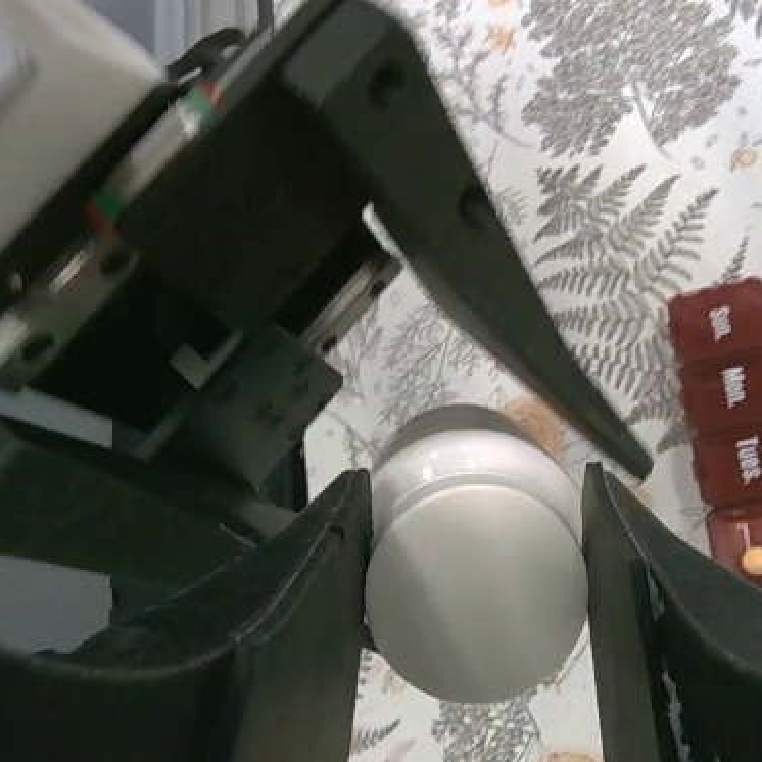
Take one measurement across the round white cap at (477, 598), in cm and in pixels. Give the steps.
Physical size: about 3.8 cm
Edges: (477, 483), (477, 701)
Apparent size = 701 - 483 = 218 px
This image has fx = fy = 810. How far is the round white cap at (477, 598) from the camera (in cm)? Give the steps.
Distance from the camera = focal length * physical size / apparent size = 810 * 3.8 / 218 = 14.1 cm
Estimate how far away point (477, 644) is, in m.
0.137
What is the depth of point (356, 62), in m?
0.132
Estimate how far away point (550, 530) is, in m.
0.136
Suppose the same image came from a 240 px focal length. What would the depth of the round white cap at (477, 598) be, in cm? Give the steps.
Distance from the camera = focal length * physical size / apparent size = 240 * 3.8 / 218 = 4.2 cm
